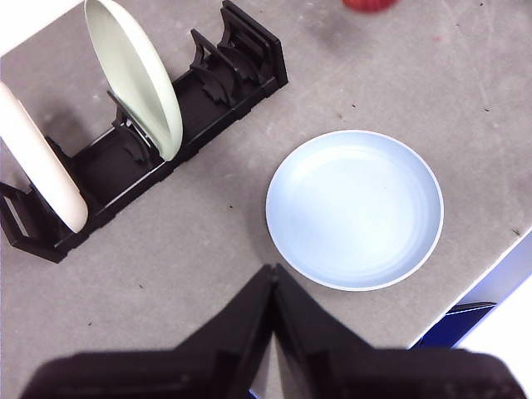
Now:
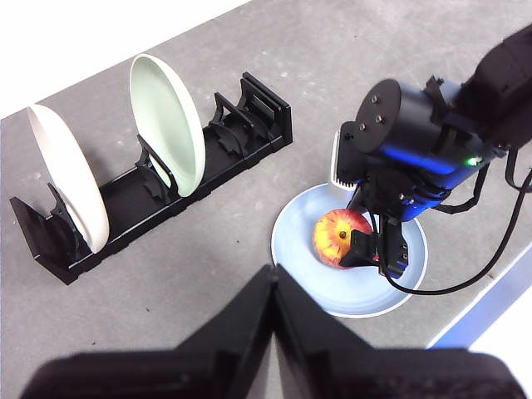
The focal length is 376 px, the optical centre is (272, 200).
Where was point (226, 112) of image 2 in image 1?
[207, 53]
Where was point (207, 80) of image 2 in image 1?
[186, 10]
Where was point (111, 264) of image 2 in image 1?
[99, 239]
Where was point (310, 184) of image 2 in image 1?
[309, 134]
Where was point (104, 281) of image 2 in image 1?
[94, 257]
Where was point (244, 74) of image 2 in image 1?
[224, 2]
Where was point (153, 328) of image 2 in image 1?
[148, 306]
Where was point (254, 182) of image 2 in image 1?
[246, 135]
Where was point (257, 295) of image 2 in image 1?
on the gripper
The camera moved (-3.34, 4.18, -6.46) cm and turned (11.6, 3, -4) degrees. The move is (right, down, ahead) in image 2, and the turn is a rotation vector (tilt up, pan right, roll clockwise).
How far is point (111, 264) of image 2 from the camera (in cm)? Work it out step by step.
In image 1: (99, 239)
Lens distortion: small
Corrected for the turn = (99, 239) rotated by (-11.6, -3, 4) degrees = (62, 307)
Shift in x = 62 - 111 = -49 px
Pixels from centre = 62 - 272 = -210 px
Depth = (focal length · move right - pixels from centre · move ahead) / shift = (376 · (-3.34) - (-210) · (-6.46)) / (-49) = (-1255.84 - 1356.6) / (-49) = -2612.44 / (-49) = 53.3 cm
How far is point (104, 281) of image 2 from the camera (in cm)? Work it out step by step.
In image 1: (94, 257)
Lens distortion: small
Corrected for the turn = (94, 257) rotated by (-11.6, -3, 4) degrees = (53, 327)
Shift in x = 53 - 104 = -51 px
Pixels from centre = 53 - 272 = -219 px
Depth = (focal length · move right - pixels from centre · move ahead) / shift = (376 · (-3.34) - (-219) · (-6.46)) / (-51) = (-1255.84 - 1414.74) / (-51) = -2670.58 / (-51) = 52.4 cm
